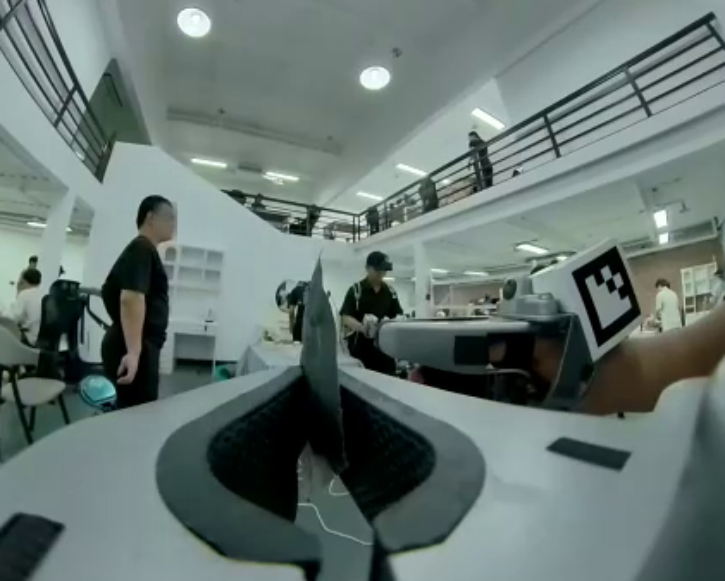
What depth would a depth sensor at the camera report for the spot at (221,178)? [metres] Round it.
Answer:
about 9.1 m
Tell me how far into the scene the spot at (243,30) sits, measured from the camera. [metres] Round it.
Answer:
about 3.4 m
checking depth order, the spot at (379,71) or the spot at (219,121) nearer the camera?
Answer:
the spot at (379,71)
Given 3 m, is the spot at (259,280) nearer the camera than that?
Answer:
no
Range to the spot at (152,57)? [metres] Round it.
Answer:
about 3.2 m
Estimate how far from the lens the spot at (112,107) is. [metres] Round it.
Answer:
about 4.1 m
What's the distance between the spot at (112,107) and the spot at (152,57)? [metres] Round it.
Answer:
about 2.6 m
